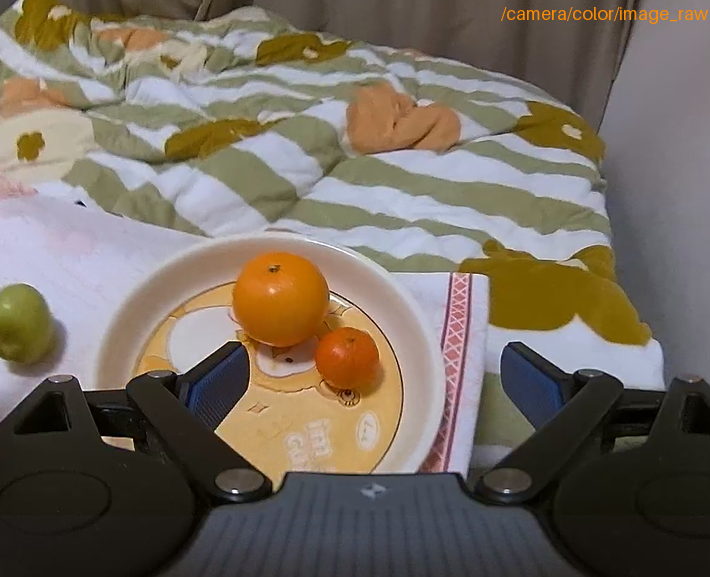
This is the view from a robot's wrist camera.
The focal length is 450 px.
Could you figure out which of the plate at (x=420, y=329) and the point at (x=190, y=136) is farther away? point at (x=190, y=136)
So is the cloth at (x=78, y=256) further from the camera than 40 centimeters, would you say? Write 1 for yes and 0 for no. 0
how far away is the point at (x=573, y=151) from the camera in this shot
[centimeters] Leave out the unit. 81.9
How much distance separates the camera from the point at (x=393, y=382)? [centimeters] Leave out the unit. 26.9
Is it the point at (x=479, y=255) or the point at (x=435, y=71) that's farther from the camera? point at (x=435, y=71)
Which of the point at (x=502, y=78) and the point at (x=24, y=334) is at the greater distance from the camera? point at (x=502, y=78)
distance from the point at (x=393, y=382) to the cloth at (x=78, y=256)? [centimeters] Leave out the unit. 26.2
